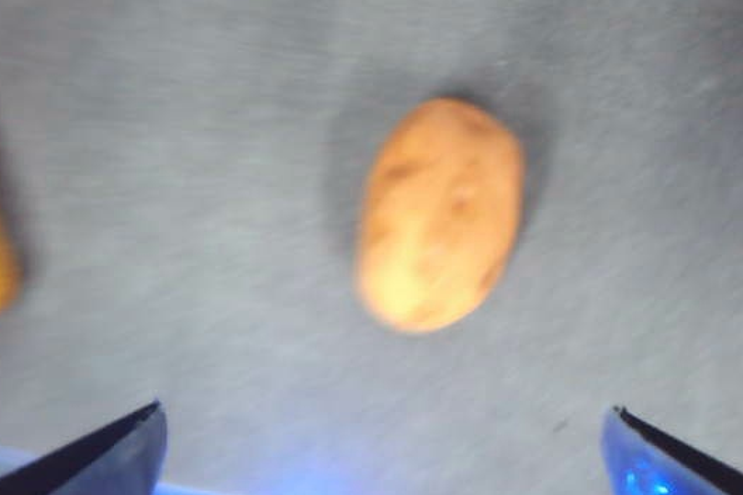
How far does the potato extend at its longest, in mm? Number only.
97
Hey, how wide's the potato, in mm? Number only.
66
